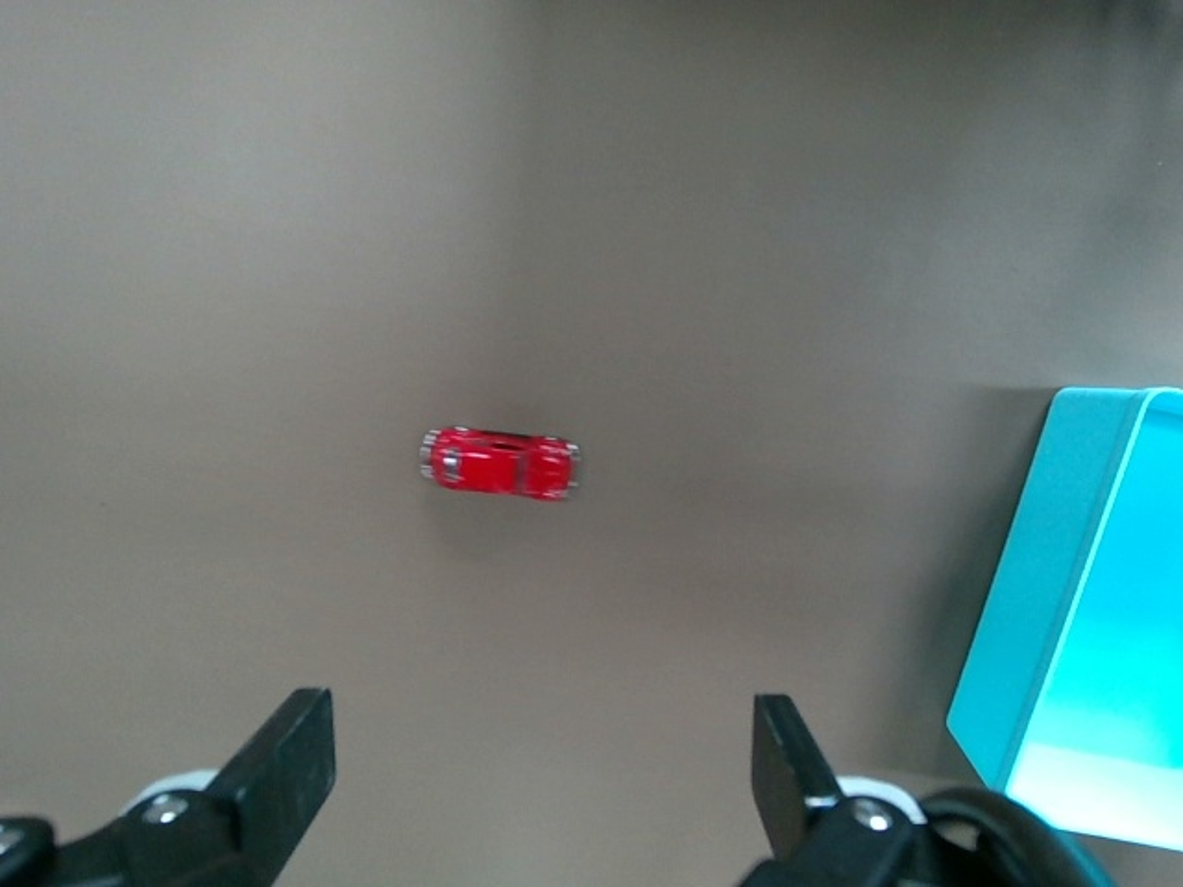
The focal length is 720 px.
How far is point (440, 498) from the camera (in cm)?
55.3
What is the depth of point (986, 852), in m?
0.10
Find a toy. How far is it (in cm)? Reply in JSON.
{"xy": [500, 464], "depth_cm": 50.7}
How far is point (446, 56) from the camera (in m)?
0.49
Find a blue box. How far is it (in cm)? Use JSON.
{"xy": [1093, 629], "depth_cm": 59.2}
